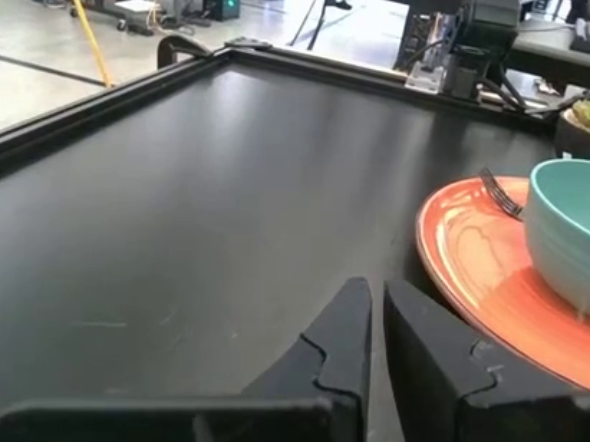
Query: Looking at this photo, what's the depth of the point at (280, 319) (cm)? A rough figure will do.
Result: 29 cm.
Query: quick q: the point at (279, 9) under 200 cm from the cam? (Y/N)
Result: N.
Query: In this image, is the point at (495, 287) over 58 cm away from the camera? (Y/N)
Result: N.
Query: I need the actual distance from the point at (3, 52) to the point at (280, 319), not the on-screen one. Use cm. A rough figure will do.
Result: 358 cm.
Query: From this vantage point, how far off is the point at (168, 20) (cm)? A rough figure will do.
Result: 436 cm.
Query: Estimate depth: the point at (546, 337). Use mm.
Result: 272 mm.
